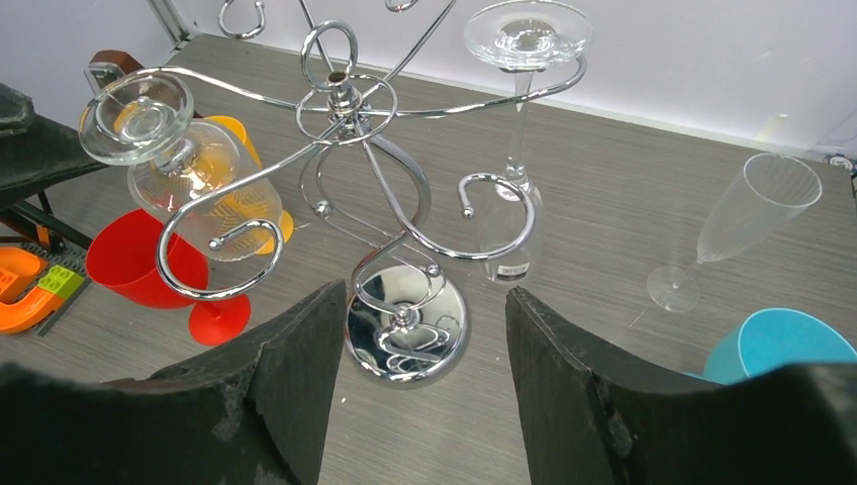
- To reach the champagne flute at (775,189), what x, y, z offset in millimeters should be added to the fingertip position? Axes are the camera's: x right, y down, z forward.
= (283, -61, 202)
